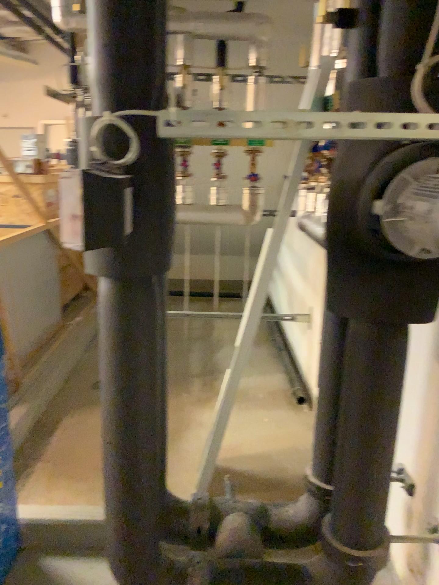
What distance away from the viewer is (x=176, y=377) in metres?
3.59

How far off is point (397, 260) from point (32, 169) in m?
4.06

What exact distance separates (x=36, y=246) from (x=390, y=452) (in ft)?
11.3

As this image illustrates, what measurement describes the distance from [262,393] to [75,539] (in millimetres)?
1671

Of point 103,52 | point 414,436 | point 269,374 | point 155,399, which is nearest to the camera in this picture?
point 103,52

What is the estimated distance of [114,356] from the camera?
118cm

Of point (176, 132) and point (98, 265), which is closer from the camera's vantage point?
point (176, 132)

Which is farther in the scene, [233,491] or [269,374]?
[269,374]

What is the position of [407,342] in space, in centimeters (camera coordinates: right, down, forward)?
(61, 18, 157)

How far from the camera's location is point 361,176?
1.04 meters

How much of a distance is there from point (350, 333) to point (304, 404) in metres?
2.19

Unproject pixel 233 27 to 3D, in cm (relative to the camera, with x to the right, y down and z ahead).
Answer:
(8, -134, 251)

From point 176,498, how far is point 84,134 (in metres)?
1.49

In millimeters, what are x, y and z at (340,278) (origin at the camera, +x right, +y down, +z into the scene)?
(287, -17, 1139)

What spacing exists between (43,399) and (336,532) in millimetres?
2233

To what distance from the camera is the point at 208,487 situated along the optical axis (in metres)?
2.29

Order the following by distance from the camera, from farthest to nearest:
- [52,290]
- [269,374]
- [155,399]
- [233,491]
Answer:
1. [52,290]
2. [269,374]
3. [233,491]
4. [155,399]

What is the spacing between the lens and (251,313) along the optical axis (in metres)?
2.11

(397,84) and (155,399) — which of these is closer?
(397,84)

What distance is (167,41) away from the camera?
254 cm

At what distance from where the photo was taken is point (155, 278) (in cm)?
124

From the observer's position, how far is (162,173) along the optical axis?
1.09m

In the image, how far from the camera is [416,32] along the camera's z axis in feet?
3.33
